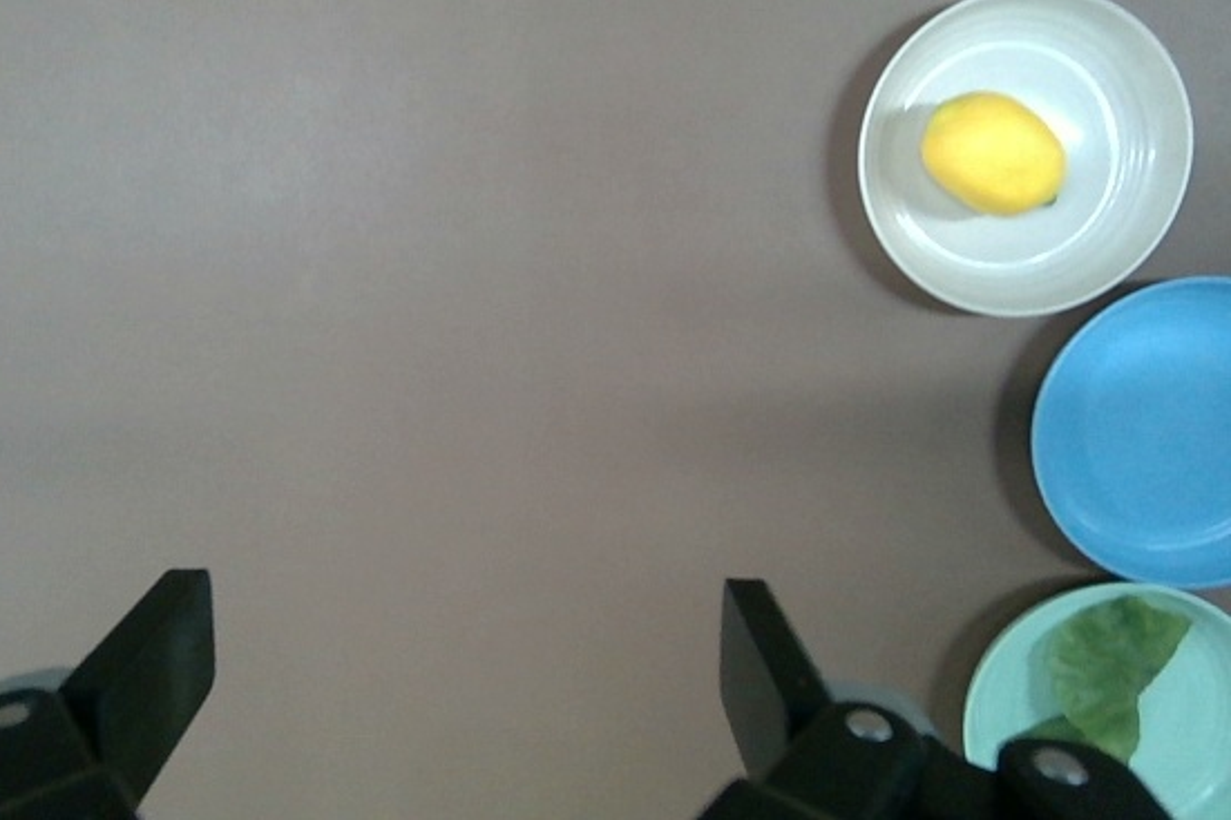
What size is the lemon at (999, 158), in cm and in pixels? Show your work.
Real size: about 8.2 cm
Edge pixels: (934, 111), (1054, 197)
Size in the image = sqrt((1054 - 934)^2 + (197 - 111)^2) = 148 px
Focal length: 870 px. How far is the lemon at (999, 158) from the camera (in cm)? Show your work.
Depth = focal length * real size / size in the image = 870 * 8.2 / 148 = 48.2 cm
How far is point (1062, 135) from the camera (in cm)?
53.0
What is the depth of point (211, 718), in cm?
60.3
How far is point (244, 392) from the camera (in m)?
0.579
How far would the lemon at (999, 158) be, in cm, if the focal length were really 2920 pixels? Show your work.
Depth = focal length * real size / size in the image = 2920 * 8.2 / 148 = 161.8 cm
